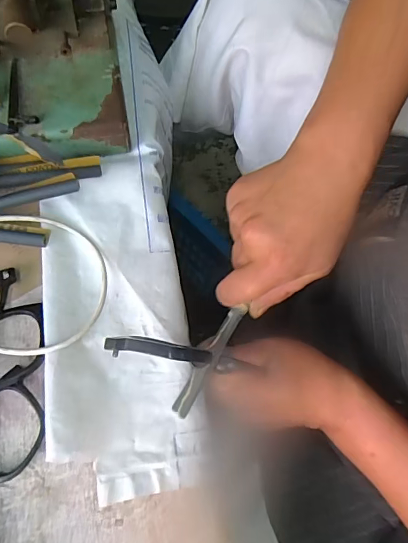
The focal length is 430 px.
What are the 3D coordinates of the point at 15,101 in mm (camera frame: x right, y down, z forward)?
(-143, -130, 293)

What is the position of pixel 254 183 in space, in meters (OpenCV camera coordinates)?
(0.032, -0.063, 0.285)

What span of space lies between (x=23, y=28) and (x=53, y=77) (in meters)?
0.060

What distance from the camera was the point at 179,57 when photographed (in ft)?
1.359

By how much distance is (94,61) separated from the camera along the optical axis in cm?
31.3

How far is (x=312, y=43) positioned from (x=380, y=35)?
0.271 feet

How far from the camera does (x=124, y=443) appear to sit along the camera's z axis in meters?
0.280

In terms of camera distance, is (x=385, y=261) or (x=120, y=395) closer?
(x=120, y=395)

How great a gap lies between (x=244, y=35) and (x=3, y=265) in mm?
272

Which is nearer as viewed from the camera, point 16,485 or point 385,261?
point 16,485

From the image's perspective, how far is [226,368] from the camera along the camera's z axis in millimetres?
298

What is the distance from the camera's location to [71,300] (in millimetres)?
298

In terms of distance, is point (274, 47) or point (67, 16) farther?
point (274, 47)

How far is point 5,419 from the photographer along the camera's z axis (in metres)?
0.282

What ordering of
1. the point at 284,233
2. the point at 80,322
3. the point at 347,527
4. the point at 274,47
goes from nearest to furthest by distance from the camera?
1. the point at 284,233
2. the point at 80,322
3. the point at 274,47
4. the point at 347,527

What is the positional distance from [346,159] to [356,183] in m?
0.016

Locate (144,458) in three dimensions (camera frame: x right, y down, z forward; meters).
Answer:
(-0.039, 0.109, 0.280)

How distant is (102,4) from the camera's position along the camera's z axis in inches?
11.74

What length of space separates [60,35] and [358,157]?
234mm

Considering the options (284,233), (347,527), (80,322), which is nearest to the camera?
(284,233)

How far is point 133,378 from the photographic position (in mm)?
295

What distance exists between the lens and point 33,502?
273mm

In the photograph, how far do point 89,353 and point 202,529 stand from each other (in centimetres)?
12.4
